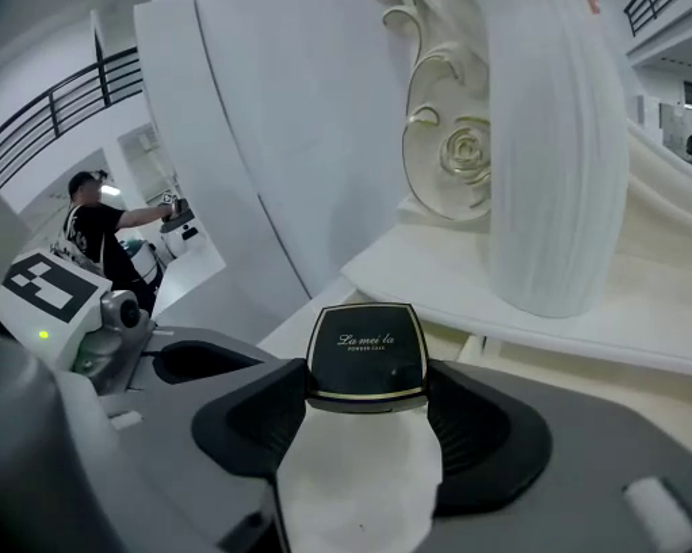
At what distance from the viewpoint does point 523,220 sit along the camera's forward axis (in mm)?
92

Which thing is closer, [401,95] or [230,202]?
[401,95]

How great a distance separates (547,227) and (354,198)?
0.353m

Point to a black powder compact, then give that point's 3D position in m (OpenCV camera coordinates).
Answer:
[367, 351], at (0.012, 0.043, 0.113)

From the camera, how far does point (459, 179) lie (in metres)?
0.177

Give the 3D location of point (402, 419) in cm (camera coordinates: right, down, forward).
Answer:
(5.1, 13.8, 17.2)

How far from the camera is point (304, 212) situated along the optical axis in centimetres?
57.5

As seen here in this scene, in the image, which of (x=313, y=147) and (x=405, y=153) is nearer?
(x=405, y=153)

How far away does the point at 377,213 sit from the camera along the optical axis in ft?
1.205

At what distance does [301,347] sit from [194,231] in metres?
2.105

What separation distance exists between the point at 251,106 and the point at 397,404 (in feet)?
2.287

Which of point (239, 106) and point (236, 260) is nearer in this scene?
point (239, 106)

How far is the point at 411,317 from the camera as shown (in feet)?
0.396

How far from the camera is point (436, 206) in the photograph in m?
0.225

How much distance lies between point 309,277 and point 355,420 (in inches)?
28.73

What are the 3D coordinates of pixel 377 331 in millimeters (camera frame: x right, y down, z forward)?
(18, 33, 119)

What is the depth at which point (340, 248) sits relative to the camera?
0.544 metres

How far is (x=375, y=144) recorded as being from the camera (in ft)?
0.915
